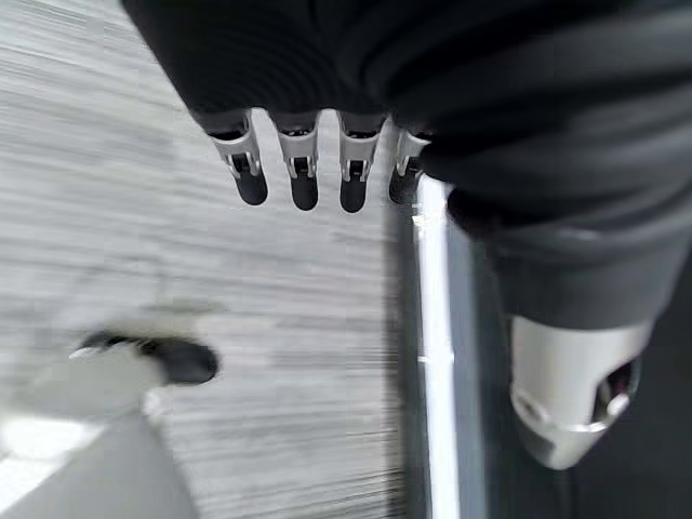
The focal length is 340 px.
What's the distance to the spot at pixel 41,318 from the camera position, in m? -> 0.467
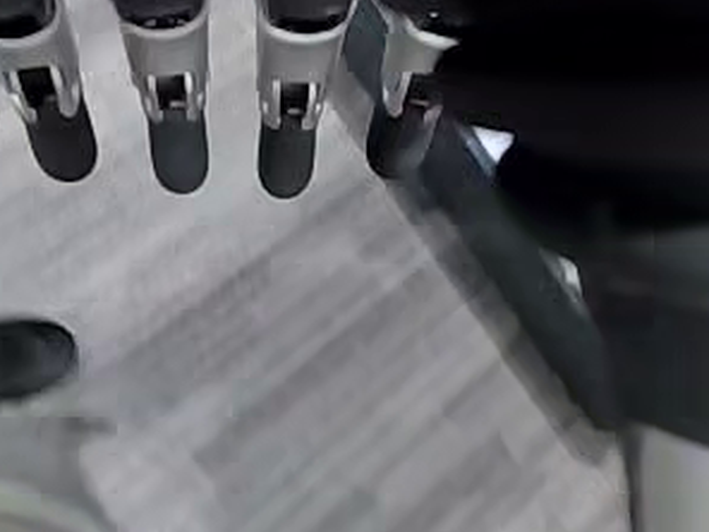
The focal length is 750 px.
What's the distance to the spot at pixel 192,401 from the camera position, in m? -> 0.610
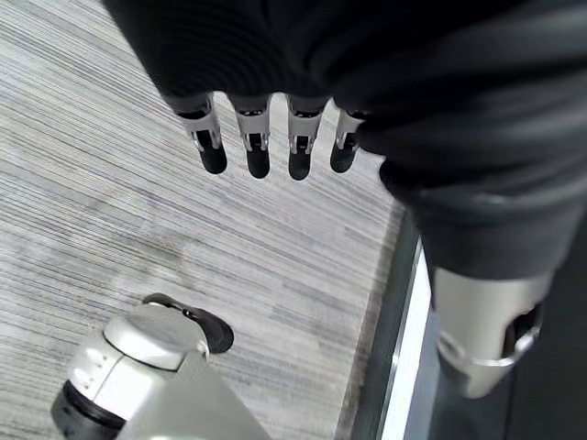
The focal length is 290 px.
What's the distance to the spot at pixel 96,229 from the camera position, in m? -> 0.524
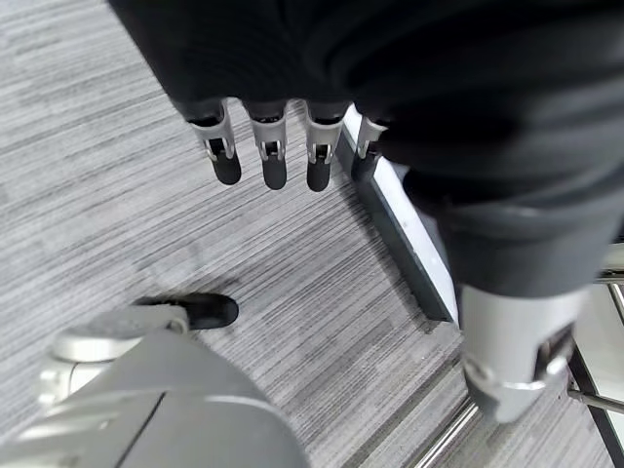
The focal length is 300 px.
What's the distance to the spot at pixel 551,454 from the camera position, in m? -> 0.881
